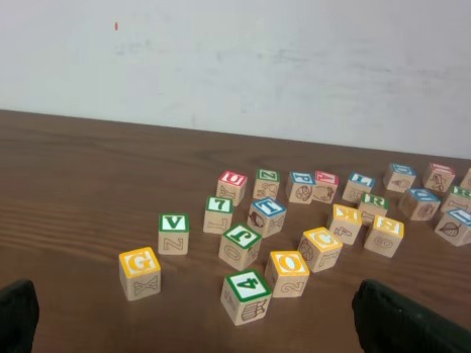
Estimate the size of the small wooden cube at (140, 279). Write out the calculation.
Physical size ~ 4.2 cm
Edges: (134, 250), (145, 297)
Size in pixels = sqrt((145 - 134)**2 + (297 - 250)**2) = 48 px
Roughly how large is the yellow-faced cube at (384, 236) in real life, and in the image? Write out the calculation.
Physical size ~ 4.0 cm
Edges: (378, 253), (391, 219)
Size in pixels = sqrt((391 - 378)**2 + (253 - 219)**2) = 36 px
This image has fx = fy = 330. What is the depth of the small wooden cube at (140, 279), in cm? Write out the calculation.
Depth = focal length * physical size / size in pixels = 330 * 4.2 / 48 = 28.9 cm
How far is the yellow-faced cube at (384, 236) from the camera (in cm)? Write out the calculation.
Depth = focal length * physical size / size in pixels = 330 * 4.0 / 36 = 36.7 cm
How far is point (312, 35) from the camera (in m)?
0.53
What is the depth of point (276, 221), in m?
0.36
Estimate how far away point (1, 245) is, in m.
0.33
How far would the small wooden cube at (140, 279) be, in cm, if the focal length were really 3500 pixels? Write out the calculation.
Depth = focal length * physical size / size in pixels = 3500 * 4.2 / 48 = 306.2 cm
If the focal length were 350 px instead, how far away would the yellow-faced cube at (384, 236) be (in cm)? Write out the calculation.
Depth = focal length * physical size / size in pixels = 350 * 4.0 / 36 = 38.9 cm
